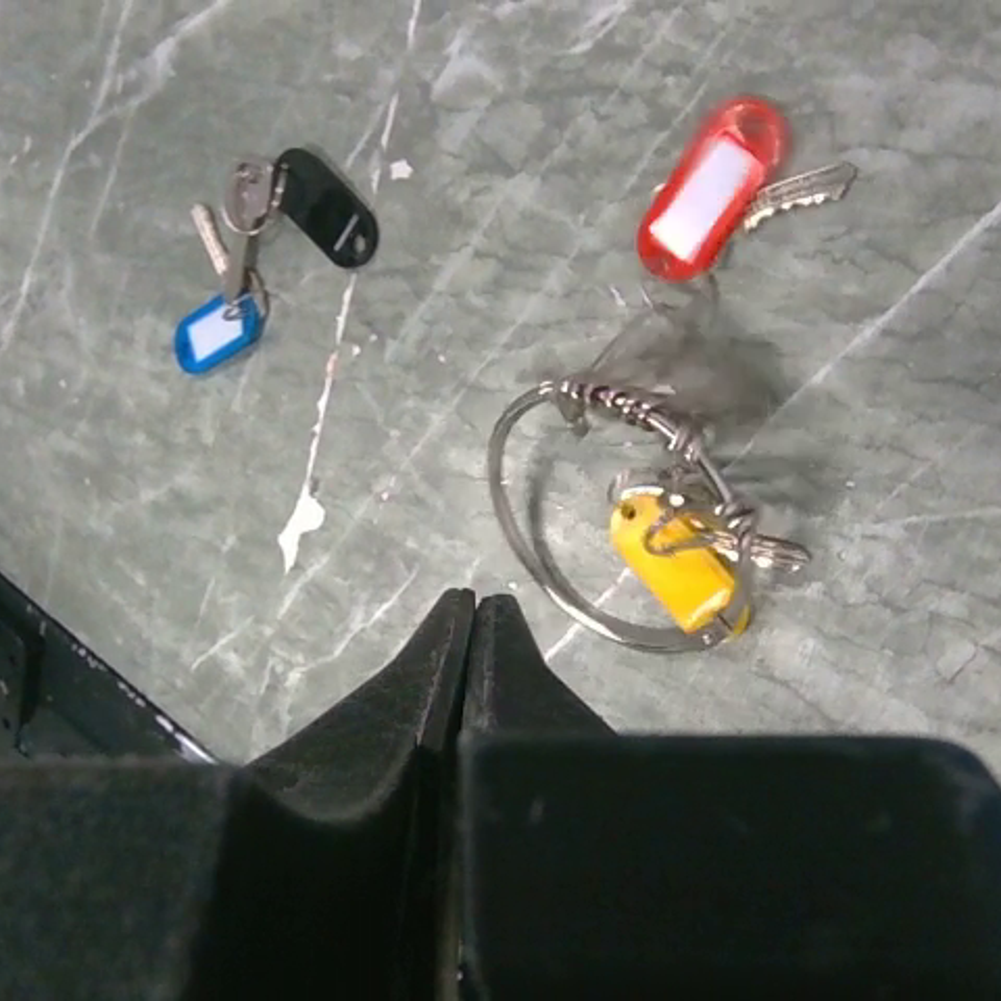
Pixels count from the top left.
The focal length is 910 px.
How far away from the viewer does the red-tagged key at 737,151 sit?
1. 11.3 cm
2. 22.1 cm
2. 22.1 cm
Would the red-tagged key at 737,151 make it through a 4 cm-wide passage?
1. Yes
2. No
1. Yes
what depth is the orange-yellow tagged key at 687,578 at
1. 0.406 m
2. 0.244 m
2. 0.244 m
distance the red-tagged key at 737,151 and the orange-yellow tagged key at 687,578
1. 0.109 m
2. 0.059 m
1. 0.109 m
